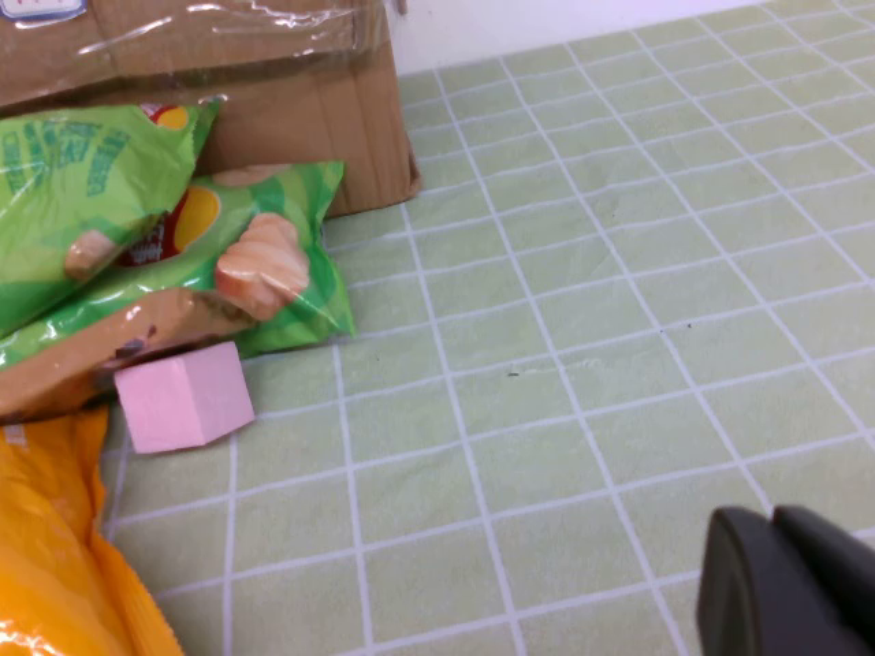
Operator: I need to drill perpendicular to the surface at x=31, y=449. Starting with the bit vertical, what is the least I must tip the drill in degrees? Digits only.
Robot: 46
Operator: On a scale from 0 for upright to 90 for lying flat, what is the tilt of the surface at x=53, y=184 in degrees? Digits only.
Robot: 53
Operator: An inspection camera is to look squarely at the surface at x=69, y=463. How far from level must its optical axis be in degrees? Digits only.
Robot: 24
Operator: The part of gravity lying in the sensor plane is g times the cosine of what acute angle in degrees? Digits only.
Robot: 41
